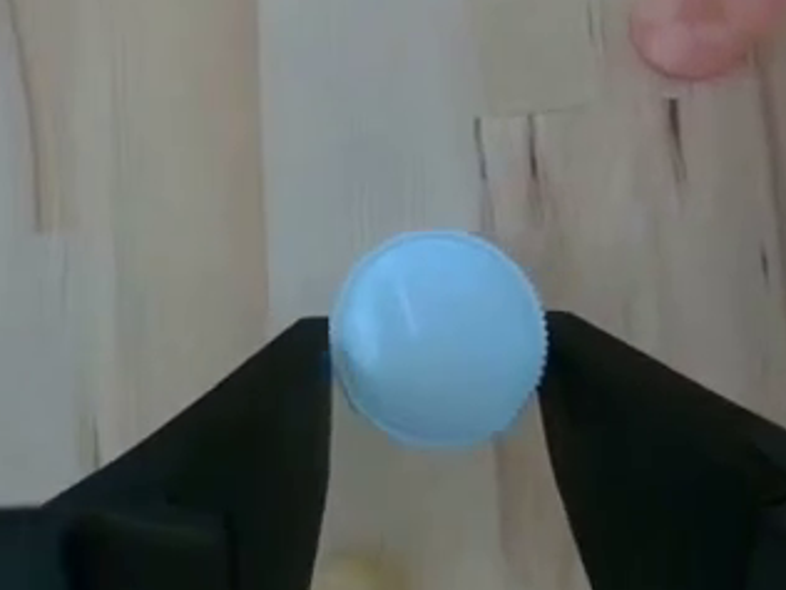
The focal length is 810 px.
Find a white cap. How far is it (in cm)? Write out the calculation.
Pixel: (439, 322)
Endpoints: (439, 232), (439, 446)
Size in pixels = 446 - 232 = 214 px
True size ≈ 2.4 cm
Depth = focal length * true size / size in pixels = 810 * 2.4 / 214 = 9.1 cm
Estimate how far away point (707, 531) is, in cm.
6.2
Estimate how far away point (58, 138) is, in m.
0.180
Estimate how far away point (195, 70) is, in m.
0.174
